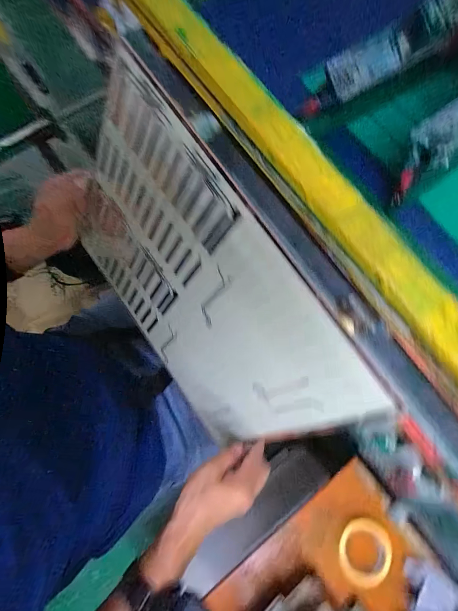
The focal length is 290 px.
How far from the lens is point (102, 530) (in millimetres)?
440

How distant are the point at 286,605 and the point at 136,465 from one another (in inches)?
13.76

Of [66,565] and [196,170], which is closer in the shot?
[196,170]

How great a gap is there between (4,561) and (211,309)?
0.448 m

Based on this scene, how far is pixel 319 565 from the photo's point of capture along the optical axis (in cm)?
55.2

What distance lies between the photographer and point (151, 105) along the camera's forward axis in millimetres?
284

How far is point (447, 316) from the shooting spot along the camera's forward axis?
0.836 ft

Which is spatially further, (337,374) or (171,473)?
(171,473)

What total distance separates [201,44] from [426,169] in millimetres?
269

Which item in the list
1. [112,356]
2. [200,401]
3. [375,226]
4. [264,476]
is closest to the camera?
[375,226]

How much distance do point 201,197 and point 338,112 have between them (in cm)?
20.6

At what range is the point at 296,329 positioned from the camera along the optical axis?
283 mm

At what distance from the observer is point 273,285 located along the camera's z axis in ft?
0.897

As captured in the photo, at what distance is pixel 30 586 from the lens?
37.9cm

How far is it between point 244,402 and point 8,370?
1.460 feet

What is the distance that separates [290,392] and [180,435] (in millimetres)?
289

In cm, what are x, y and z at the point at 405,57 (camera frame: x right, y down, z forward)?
(19.5, -27.2, 31.8)

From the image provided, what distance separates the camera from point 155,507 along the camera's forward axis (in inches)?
18.25

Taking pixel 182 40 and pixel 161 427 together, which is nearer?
pixel 182 40

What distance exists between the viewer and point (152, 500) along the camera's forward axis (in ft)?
1.537

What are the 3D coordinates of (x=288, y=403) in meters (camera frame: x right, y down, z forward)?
(0.067, 0.111, 0.325)

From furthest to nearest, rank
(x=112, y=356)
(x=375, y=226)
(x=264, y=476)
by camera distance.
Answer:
(x=112, y=356), (x=264, y=476), (x=375, y=226)

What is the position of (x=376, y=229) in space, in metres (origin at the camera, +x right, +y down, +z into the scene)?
(0.133, -0.068, 0.261)
